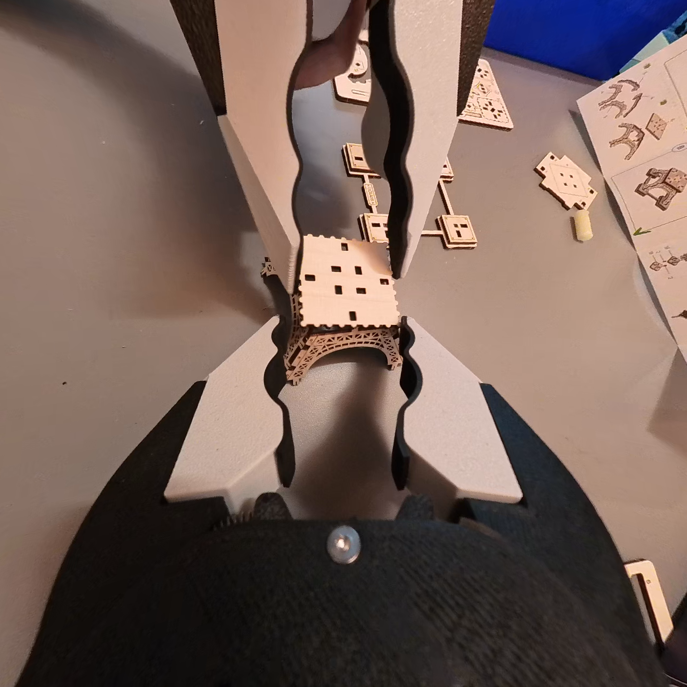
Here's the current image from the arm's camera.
Prompt: Which object lies further away from the lens, the spot at pixel (93,462) or the spot at pixel (652,176)? Reply in plain English.
Response: The spot at pixel (652,176), I'd say.

Prompt: Is the spot at pixel (570,256) nearer than 16 inches to the camera or not?
Response: Yes.

Prompt: Is it the spot at pixel (557,326) or the spot at pixel (288,441) that's farther from the camera? Reply in plain English.
Response: The spot at pixel (557,326), I'd say.

